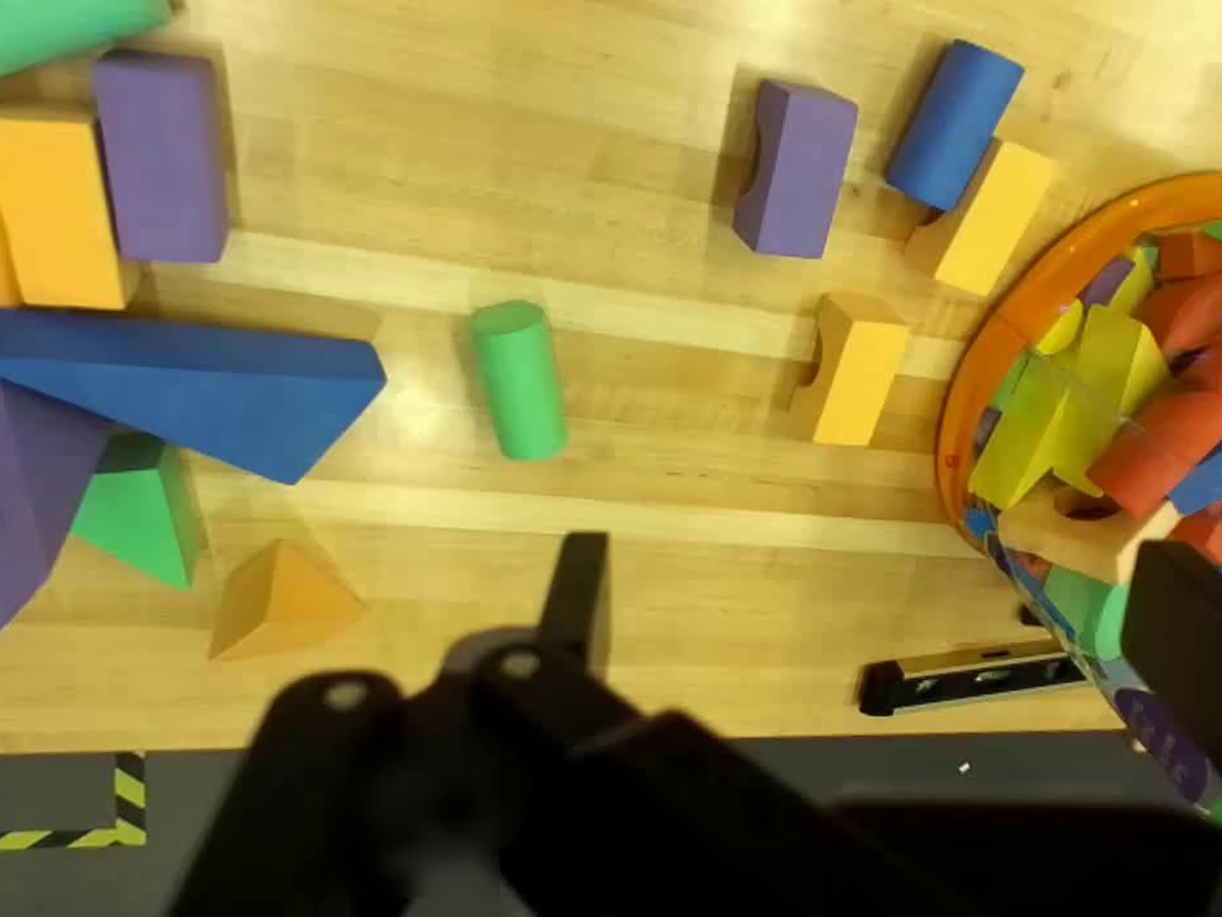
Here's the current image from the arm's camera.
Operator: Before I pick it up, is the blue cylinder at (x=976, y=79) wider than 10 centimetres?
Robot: no
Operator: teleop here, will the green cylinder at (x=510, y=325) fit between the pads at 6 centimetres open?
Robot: yes
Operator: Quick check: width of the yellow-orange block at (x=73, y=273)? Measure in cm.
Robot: around 3.9 centimetres
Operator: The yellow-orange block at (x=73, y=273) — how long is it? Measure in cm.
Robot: around 7.8 centimetres
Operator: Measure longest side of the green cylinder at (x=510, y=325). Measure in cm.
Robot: around 8.1 centimetres
